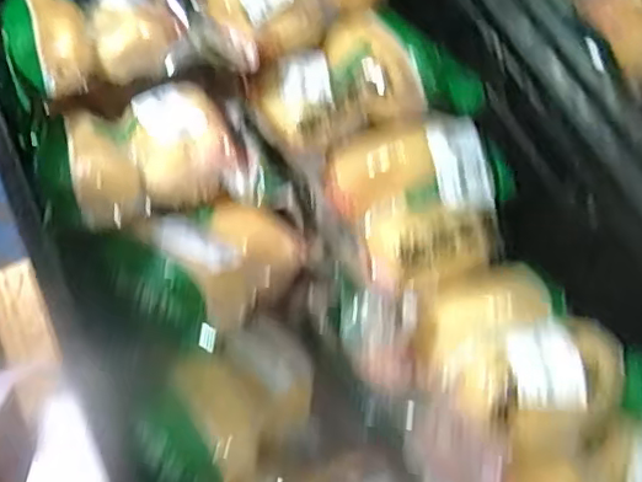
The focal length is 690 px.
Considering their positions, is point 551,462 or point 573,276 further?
point 573,276

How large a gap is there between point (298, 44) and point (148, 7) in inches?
5.32

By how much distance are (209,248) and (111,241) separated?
0.071 m

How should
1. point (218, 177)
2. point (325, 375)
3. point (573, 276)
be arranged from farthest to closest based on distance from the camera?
point (573, 276), point (325, 375), point (218, 177)

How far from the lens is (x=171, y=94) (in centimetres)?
52.6

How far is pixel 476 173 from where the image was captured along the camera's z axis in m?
0.574

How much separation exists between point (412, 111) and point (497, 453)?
0.843ft

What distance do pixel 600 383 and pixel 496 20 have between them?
263mm

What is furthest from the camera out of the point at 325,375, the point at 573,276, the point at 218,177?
the point at 573,276

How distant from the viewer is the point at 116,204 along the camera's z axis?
46.7 cm

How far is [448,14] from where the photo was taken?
64.5 cm

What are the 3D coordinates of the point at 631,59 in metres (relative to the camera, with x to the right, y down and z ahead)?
(0.318, -0.201, 0.829)

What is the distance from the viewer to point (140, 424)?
443 millimetres

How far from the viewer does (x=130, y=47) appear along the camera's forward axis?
1.609ft

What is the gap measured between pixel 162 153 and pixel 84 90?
0.083 metres

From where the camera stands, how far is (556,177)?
1.965 ft

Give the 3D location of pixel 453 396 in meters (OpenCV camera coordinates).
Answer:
(0.081, 0.102, 0.522)

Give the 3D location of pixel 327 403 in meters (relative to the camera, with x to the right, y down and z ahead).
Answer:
(-0.001, 0.116, 0.534)

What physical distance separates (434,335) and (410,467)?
0.102m

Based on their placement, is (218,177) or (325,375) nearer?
(218,177)

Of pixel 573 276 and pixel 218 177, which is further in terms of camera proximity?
pixel 573 276

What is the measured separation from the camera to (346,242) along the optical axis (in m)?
0.528

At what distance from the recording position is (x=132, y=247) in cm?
47.4
